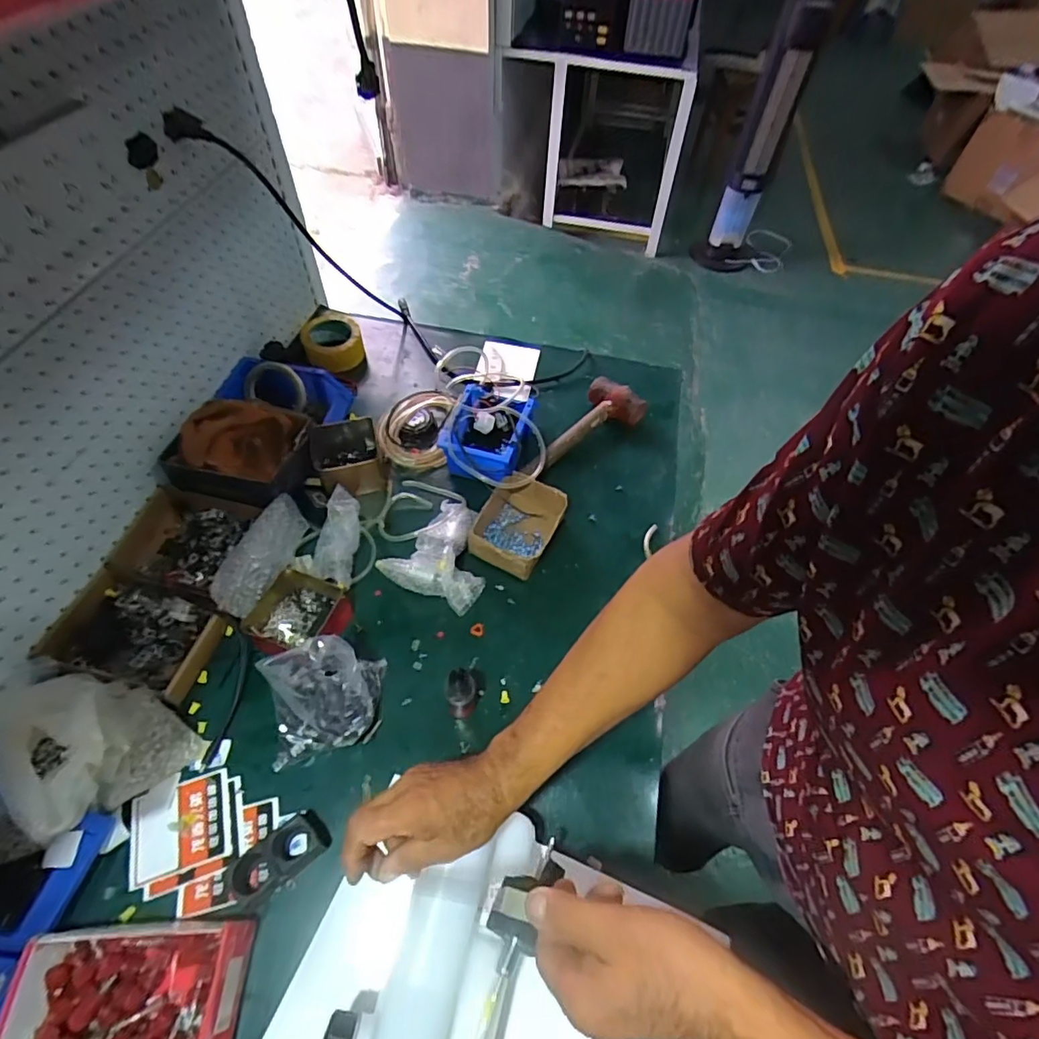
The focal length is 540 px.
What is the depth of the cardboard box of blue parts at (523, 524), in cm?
77.5
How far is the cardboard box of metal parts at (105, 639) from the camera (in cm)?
66.5
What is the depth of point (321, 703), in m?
0.57
